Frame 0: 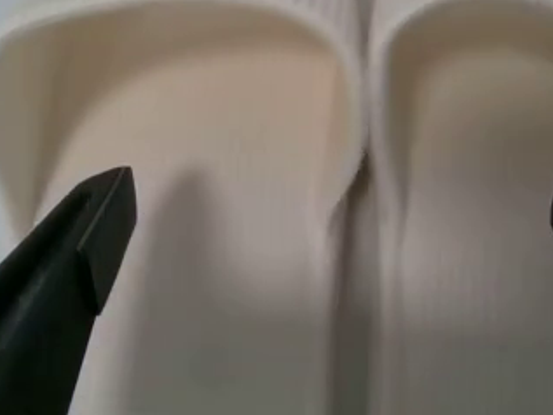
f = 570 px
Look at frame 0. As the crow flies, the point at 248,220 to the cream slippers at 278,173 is 0.017 m.
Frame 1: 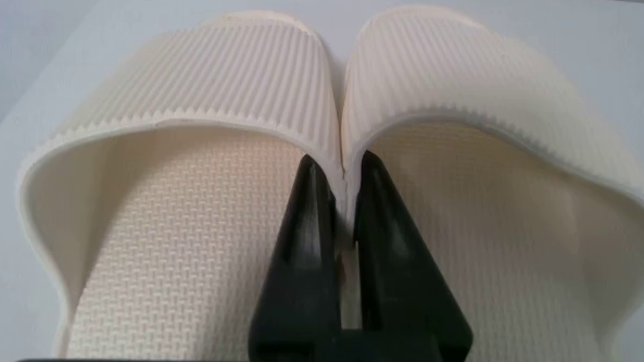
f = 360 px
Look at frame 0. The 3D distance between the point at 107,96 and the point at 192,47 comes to 0.031 m.
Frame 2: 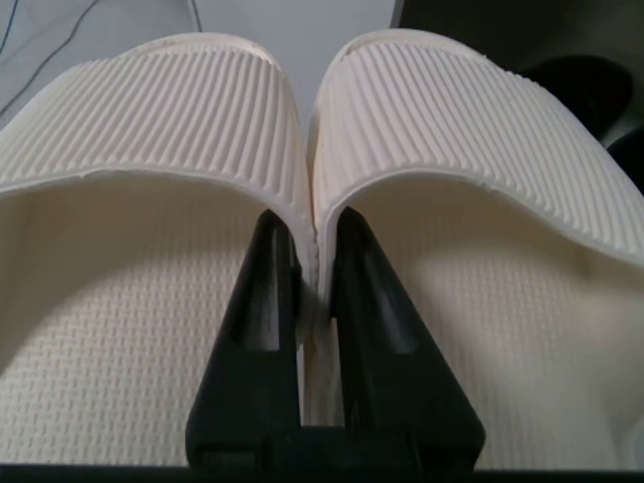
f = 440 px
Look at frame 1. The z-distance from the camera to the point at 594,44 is 0.200 m.
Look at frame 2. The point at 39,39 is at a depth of 1.086 m.
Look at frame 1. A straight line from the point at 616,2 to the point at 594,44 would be 0.042 m long.
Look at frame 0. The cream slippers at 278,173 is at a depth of 0.166 m.
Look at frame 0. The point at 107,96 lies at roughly 0.186 m from the camera.
